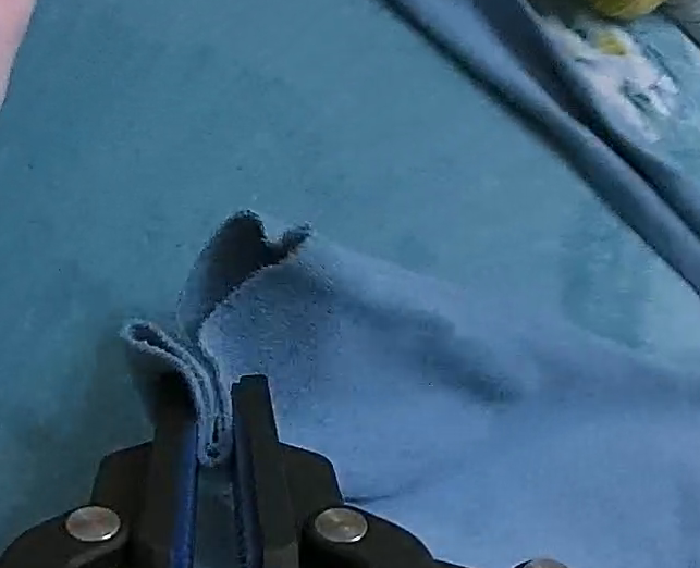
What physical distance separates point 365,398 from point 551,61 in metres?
0.229

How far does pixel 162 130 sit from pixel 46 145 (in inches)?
1.49

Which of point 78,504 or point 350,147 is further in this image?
point 350,147

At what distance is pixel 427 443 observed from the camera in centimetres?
18.5

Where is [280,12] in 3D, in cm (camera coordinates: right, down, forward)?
(-2.5, -10.9, 25.3)

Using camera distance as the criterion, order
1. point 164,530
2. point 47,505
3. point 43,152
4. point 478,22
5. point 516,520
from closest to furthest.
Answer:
point 164,530
point 47,505
point 43,152
point 516,520
point 478,22

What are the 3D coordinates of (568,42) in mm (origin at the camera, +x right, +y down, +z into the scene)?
(141, -143, 382)

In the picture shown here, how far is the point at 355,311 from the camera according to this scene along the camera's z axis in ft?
0.598

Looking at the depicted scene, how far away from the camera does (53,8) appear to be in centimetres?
19.4

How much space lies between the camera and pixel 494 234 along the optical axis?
0.830ft

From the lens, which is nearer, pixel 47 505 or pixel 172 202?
pixel 47 505

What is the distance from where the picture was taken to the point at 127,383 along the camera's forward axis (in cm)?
15.3

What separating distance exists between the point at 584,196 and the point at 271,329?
0.192 meters

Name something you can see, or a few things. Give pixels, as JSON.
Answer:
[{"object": "blue trouser-leg hem", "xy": [195, 377]}]

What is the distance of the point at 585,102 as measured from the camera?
324mm

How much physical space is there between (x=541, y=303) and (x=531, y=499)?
0.079 m

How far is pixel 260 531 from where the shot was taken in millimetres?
81

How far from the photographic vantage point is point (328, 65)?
0.252 m
